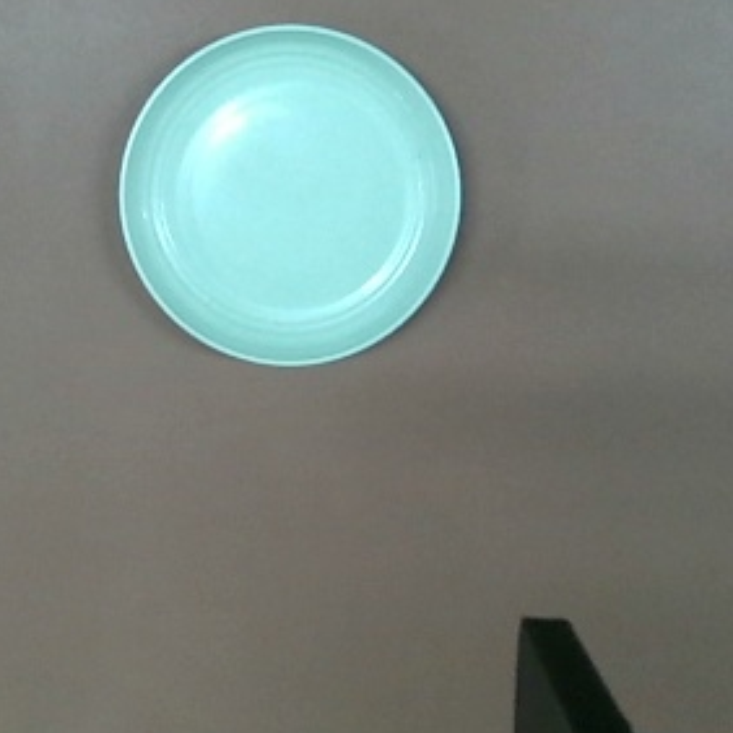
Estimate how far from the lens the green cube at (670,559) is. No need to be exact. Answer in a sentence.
I can't find the green cube in this picture.

